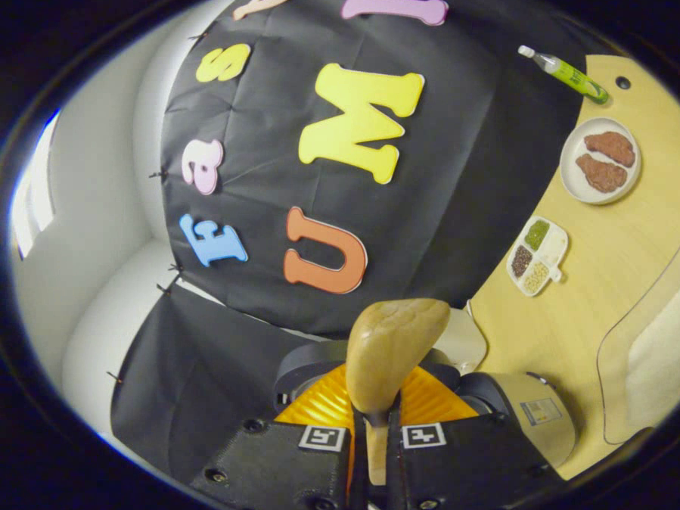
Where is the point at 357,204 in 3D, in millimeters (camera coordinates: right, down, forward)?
(48, -165, 686)

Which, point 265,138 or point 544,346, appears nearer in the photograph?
point 544,346

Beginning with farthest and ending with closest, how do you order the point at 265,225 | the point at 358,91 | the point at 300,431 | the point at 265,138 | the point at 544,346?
the point at 265,225
the point at 265,138
the point at 358,91
the point at 544,346
the point at 300,431

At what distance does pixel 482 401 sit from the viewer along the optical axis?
0.20 meters

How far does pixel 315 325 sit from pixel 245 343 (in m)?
0.31

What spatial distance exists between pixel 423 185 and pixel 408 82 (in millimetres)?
330

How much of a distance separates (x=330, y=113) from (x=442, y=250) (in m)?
0.55

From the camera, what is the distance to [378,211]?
0.68 meters

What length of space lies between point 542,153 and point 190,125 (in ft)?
3.97

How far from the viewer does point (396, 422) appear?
0.233 ft

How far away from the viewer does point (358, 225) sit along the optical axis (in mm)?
718

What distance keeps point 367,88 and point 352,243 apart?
0.53 m

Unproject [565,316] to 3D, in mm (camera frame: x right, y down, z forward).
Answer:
(375, 116, 259)

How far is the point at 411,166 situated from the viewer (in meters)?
0.58

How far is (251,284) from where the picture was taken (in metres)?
0.99

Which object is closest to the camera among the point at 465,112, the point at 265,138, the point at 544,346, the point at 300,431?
the point at 300,431

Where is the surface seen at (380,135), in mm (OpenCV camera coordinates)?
(97, -361, 563)

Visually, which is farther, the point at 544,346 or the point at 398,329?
the point at 544,346

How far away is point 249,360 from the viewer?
870 mm

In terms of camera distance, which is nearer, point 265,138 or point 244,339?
point 265,138

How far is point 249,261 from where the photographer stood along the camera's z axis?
0.93 metres

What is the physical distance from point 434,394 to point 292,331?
1.01 metres

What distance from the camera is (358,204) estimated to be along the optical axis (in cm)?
68.5
